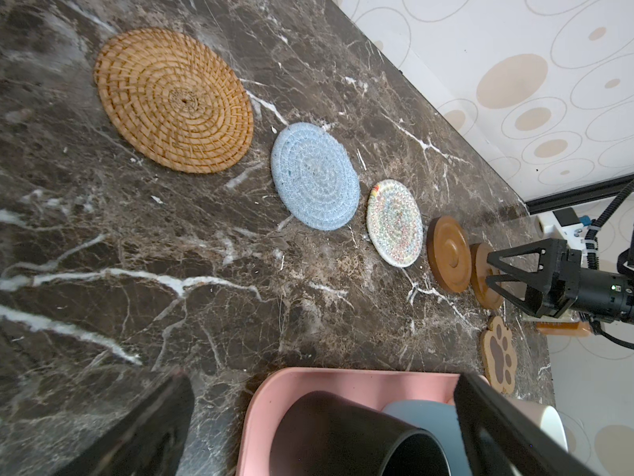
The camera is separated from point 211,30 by 0.24 meters.
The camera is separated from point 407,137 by 0.40 meters.
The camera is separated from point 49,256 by 0.15 meters.
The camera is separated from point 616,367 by 0.56 meters.
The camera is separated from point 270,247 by 0.23 meters.
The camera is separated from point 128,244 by 0.17 meters.
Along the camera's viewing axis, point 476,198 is 0.51 meters out.
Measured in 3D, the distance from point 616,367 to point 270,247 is 0.81 meters.
